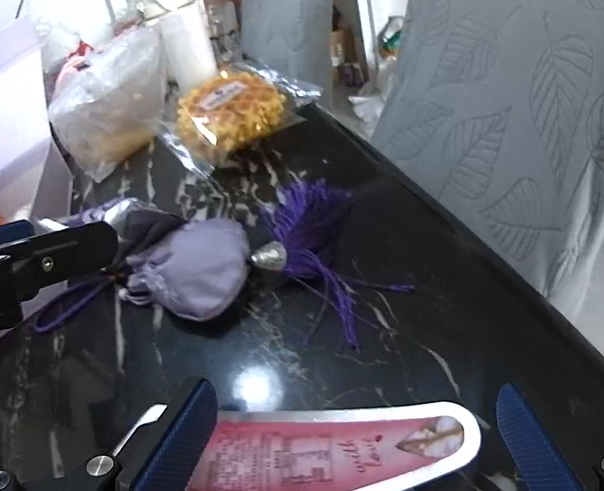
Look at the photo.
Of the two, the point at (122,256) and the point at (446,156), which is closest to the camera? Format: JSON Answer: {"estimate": "point at (122,256)"}
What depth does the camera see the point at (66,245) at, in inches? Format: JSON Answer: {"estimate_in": 5.2}
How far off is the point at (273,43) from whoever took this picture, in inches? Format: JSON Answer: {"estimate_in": 28.4}
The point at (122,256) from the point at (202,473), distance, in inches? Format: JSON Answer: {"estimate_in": 5.6}
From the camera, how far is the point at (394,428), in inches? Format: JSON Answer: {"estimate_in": 5.4}
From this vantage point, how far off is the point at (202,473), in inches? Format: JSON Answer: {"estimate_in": 5.6}
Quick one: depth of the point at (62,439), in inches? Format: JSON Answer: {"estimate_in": 7.1}
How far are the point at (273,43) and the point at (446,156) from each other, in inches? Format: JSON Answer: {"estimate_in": 17.2}
